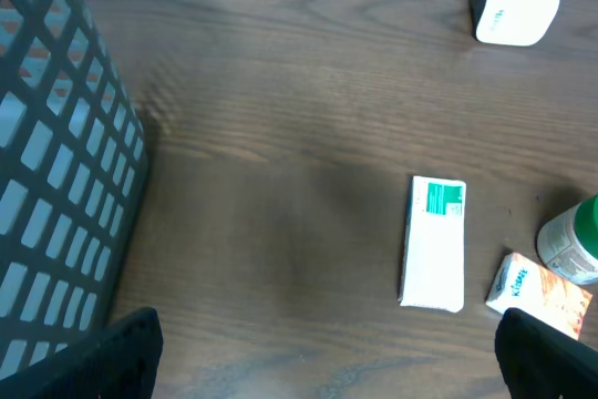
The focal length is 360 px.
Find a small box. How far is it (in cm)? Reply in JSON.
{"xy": [432, 269], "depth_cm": 31.3}
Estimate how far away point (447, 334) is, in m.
0.316
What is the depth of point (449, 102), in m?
0.423
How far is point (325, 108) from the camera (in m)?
0.411
